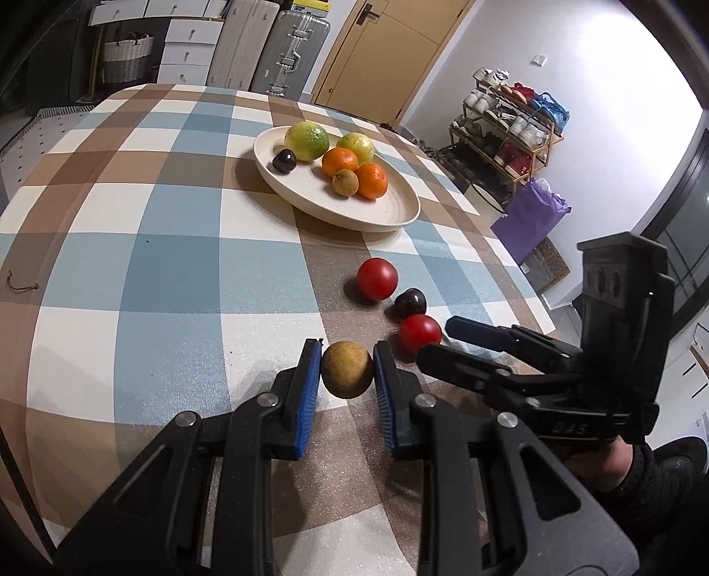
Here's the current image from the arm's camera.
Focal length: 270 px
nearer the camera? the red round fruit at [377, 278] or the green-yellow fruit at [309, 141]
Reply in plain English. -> The red round fruit is nearer.
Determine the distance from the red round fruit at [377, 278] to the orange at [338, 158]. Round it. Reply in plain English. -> Approximately 19 cm.
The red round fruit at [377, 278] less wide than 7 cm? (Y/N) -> Y.
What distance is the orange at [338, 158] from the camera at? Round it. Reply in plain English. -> Estimated at 32 cm.
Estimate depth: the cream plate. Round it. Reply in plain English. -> About 33 cm.
